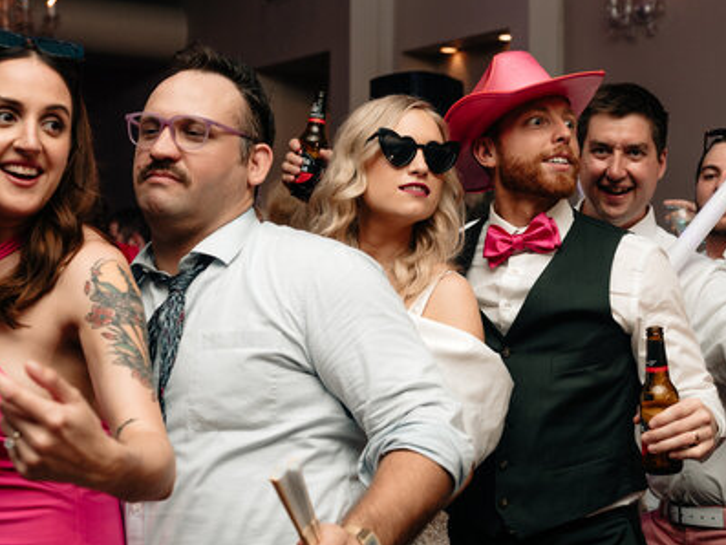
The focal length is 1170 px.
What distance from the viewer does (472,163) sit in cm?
287

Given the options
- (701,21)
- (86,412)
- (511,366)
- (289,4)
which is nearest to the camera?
(86,412)

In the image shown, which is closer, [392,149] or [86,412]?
[86,412]

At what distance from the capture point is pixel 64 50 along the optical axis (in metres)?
1.91

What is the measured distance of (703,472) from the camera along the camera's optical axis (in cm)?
277

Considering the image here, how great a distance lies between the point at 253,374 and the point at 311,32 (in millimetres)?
8342

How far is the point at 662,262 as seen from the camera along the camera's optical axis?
8.05 ft

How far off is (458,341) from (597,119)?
105 cm

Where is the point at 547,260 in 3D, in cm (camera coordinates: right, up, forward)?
(40, 3, 250)

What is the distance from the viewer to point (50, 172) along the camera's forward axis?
1.82 meters

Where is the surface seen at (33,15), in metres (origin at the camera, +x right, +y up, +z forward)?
(-3.08, 2.41, 11.29)

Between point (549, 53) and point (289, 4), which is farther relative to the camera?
point (289, 4)

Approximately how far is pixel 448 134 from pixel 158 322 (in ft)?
3.32

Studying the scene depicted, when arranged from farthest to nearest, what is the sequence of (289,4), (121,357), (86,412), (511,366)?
(289,4)
(511,366)
(121,357)
(86,412)

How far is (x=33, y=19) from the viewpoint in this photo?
36.6ft

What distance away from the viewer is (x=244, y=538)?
1677 millimetres

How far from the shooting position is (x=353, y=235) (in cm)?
260

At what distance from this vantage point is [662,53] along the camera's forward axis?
22.9ft

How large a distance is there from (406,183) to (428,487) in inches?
42.0

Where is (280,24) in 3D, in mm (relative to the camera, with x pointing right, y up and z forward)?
(-705, 2147, 10257)

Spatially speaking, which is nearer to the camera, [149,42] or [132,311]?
[132,311]

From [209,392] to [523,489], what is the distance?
84 centimetres

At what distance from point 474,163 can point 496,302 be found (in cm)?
50
